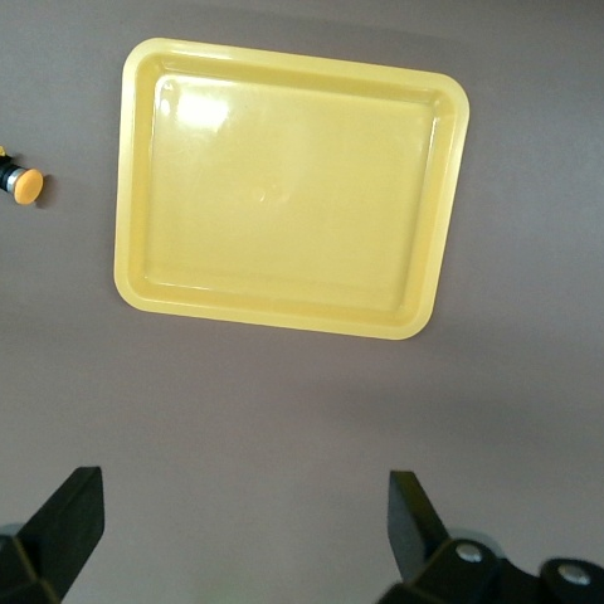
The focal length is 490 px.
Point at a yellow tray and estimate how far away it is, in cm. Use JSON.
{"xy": [286, 191], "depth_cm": 50.9}
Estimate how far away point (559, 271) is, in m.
0.53
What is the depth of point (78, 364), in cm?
55.5
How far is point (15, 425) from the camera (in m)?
0.57
